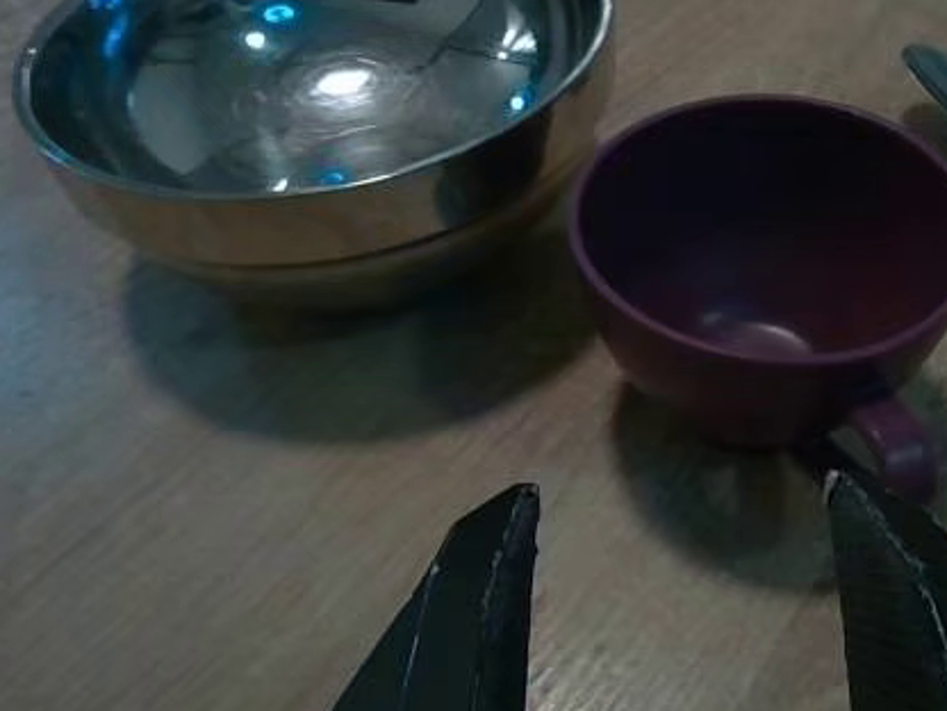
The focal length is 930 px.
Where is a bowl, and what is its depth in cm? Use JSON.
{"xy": [333, 85], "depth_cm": 35.5}
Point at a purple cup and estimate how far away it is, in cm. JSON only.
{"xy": [779, 247], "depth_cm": 30.0}
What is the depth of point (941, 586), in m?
0.080
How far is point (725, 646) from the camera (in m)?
0.249
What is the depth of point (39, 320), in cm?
32.6
